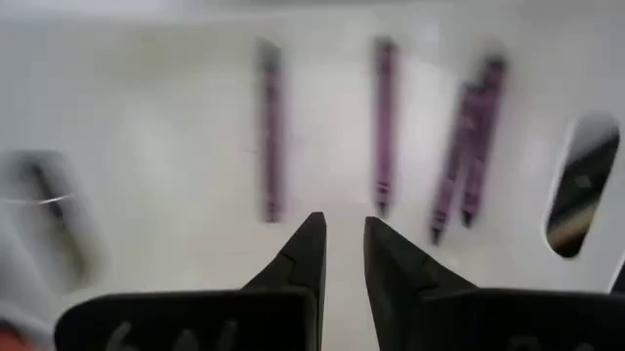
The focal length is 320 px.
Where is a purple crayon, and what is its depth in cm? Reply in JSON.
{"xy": [385, 45], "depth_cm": 13.7}
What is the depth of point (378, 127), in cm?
15.2
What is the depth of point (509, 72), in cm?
14.0
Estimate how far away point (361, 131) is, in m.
0.153
